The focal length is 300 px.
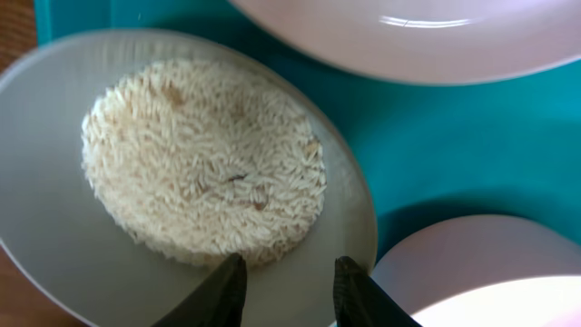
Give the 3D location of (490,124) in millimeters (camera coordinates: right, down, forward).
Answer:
(78, -15, 114)

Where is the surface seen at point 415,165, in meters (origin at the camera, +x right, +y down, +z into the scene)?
(0.052, 0.001, 0.124)

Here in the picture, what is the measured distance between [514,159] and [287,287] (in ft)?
0.355

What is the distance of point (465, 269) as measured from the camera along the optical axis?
95mm

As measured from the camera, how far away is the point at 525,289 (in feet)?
0.290

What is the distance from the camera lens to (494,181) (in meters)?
0.125

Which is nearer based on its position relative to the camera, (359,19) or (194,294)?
(194,294)

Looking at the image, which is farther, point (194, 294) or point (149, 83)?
point (149, 83)

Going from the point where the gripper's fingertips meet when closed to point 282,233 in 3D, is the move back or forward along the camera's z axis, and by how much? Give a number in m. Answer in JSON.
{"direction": "forward", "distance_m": 0.032}

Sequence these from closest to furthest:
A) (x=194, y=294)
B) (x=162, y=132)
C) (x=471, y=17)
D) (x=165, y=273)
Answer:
(x=194, y=294)
(x=471, y=17)
(x=162, y=132)
(x=165, y=273)

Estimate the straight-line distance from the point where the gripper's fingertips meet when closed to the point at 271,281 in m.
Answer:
0.038

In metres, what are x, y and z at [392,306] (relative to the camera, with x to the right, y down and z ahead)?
(0.022, 0.030, 0.063)

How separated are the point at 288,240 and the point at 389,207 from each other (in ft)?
0.158

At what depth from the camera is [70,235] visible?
4.73 inches

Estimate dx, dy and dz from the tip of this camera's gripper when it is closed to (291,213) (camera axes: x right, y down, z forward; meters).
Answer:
(0.001, -0.013, 0.028)

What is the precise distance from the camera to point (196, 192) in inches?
4.83

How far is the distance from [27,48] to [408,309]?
0.555 feet

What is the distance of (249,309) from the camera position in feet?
0.413

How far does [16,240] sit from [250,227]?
84mm

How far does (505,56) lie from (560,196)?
0.258 ft

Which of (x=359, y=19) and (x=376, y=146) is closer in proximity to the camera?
(x=359, y=19)

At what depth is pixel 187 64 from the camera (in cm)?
10.5

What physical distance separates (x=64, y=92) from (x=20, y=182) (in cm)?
3.6

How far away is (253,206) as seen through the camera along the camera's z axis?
0.404ft

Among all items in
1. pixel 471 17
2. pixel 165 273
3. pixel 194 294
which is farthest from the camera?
pixel 165 273

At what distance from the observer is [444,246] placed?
0.362ft

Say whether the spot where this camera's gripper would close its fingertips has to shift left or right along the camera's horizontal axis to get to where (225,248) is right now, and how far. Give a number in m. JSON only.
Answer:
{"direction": "left", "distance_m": 0.029}
